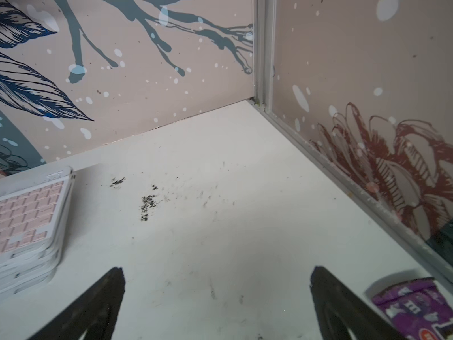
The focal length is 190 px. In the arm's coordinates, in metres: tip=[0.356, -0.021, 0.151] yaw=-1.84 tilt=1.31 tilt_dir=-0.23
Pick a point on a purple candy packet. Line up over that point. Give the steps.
Purple candy packet: pixel (423, 308)
Spot straight below the gripper: (239, 337)
Error right in the image ≈ 0.170 m
Error up in the image ≈ 0.015 m
Image right, in the arm's axes = (cos(yaw), sin(yaw)) = (cos(-1.84), sin(-1.84)) = (-0.266, -0.964)
Image up, in the arm's axes = (-sin(yaw), cos(yaw)) = (0.964, -0.266)
Move = error right × image right + error up × image up = 0.170 × (-0.266, -0.964) + 0.015 × (0.964, -0.266) = (-0.031, -0.168) m
Target = tip + move = (0.356, -0.021) + (-0.031, -0.168) = (0.325, -0.189) m
Length of the move = √((-0.031)² + (-0.168)²) = 0.171 m
Already lined up (within 0.02 m)? 0.171 ≥ 0.02, so no
